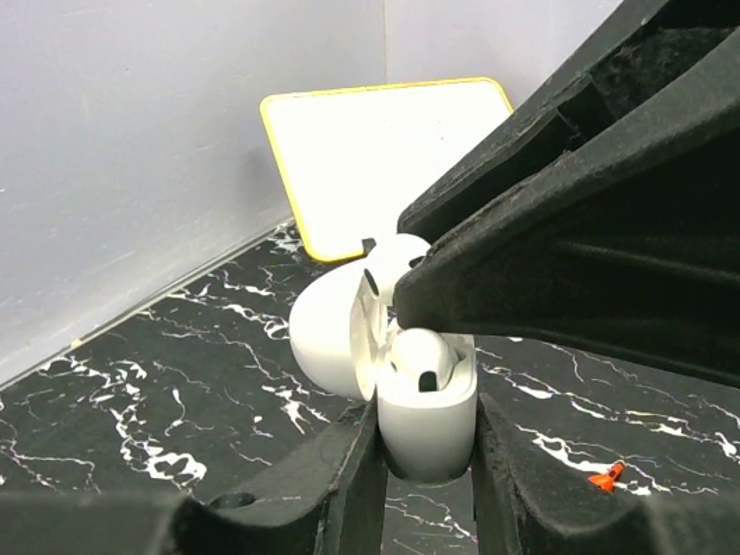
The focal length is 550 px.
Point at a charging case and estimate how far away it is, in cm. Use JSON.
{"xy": [342, 332], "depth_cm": 10.3}
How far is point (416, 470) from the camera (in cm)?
11.3
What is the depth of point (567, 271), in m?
0.104
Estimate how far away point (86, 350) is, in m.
0.463
